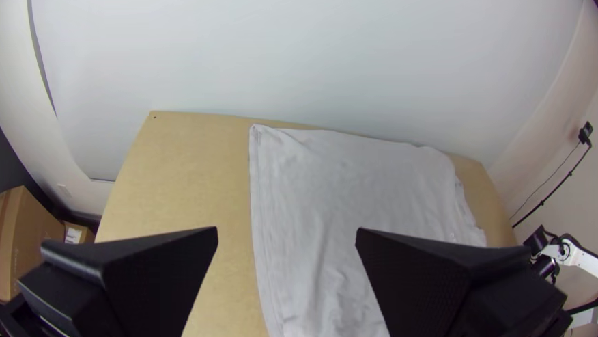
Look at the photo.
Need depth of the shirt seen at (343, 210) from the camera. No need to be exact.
about 0.47m
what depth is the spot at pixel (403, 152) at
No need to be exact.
about 0.66m
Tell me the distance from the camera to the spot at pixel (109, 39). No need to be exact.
about 0.35m
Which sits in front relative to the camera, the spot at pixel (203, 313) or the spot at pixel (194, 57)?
the spot at pixel (203, 313)
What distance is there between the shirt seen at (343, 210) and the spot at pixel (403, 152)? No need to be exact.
about 0.32m
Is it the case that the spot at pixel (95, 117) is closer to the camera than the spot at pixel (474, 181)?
yes
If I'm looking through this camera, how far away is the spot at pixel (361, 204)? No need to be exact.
about 0.49m
